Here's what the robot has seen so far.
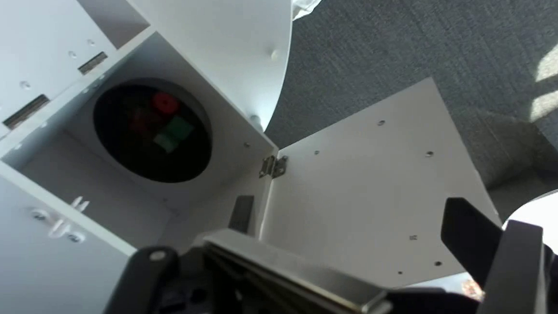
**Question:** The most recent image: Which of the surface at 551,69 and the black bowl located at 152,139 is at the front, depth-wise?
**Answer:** Looks like the black bowl located at 152,139.

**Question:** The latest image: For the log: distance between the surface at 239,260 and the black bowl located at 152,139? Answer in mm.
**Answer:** It's about 467 mm.

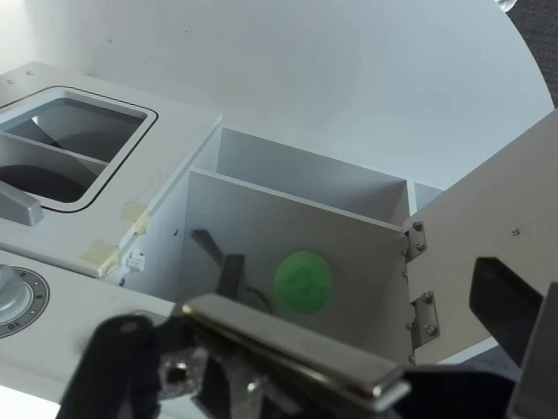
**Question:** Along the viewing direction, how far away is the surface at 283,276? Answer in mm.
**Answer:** Approximately 454 mm.

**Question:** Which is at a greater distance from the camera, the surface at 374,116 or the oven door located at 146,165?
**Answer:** My answer is the surface at 374,116.

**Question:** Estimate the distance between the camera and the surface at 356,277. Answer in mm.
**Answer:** 477 mm.

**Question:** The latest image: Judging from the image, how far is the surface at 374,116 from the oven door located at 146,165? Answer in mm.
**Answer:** I get 305 mm.

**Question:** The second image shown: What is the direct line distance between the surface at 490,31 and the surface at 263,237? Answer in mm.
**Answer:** About 347 mm, straight-line.

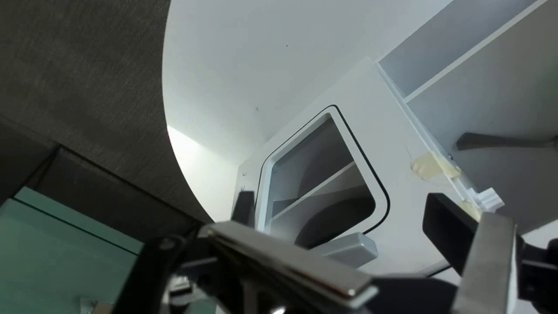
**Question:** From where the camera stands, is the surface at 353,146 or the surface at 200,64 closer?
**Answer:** The nearer one is the surface at 353,146.

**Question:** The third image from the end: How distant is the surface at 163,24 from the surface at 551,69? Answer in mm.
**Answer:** roughly 1242 mm

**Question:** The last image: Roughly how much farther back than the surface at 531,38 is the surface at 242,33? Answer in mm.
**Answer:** That's about 174 mm.

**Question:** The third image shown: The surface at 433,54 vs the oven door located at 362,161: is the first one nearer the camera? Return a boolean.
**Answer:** false

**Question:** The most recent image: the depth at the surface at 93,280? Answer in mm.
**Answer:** Around 1442 mm.

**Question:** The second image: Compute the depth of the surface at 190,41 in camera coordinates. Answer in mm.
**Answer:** Close to 558 mm.

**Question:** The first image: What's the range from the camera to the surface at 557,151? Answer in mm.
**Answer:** 1343 mm, roughly.

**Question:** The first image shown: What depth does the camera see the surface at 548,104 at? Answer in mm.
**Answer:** About 1233 mm.

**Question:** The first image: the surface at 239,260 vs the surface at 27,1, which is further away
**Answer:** The surface at 27,1 is further.

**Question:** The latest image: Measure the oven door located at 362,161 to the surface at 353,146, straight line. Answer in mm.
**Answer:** Around 30 mm, point to point.

